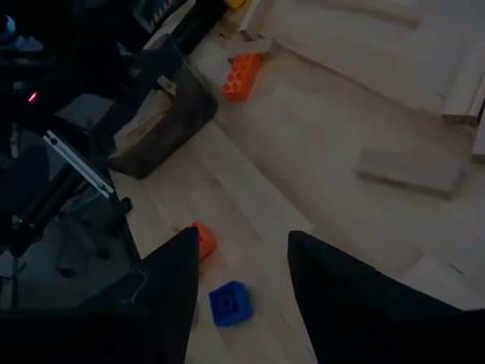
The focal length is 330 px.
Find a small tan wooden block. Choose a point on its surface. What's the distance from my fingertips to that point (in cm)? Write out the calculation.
Where the fingertips would meet: pixel (247, 239), depth ≈ 10.9 cm
Small tan wooden block: pixel (429, 175), depth ≈ 25.2 cm
Ahead = object depth - fingertip depth = 25.2 - 10.9 = 14.3 cm
Right of the fingertips ≈ 15.5 cm
Down from the fingertips ≈ -2.5 cm
Distance = sqrt(ahead^2 + right^2 + down^2) = sqrt(14.3^2 + 15.5^2 + (-2.5)^2) = 21.2 cm
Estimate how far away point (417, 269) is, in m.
0.243
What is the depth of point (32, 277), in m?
2.393
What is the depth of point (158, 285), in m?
0.066
